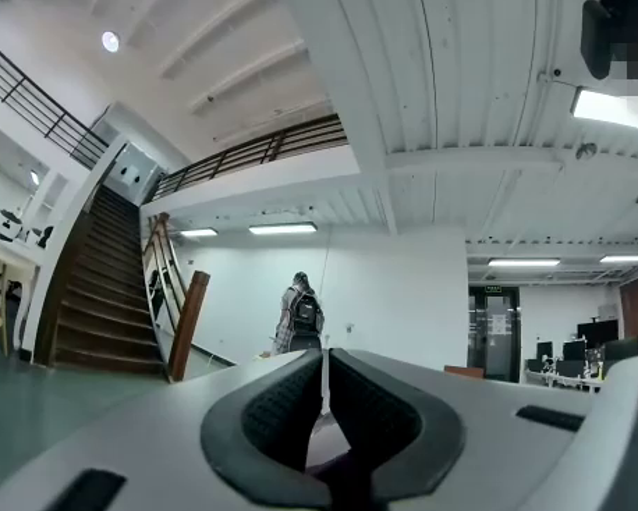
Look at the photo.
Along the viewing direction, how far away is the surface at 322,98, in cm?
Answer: That's 451.7 centimetres.
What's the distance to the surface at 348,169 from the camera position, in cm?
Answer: About 191.9 centimetres from the camera.
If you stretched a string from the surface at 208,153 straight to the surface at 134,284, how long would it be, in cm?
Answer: Around 550.7 centimetres, point to point.
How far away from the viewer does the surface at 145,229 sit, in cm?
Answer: 394.5 centimetres.
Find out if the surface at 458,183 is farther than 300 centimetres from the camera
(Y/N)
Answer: N
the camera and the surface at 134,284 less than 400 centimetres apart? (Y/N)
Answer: Y
